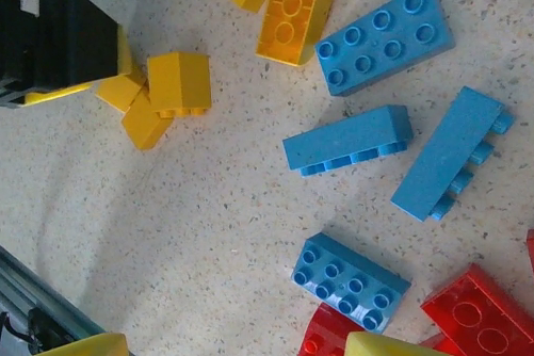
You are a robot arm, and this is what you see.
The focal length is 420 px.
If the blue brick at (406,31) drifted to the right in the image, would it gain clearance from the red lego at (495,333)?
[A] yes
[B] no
B
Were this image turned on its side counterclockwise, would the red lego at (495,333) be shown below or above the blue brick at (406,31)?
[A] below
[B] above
B
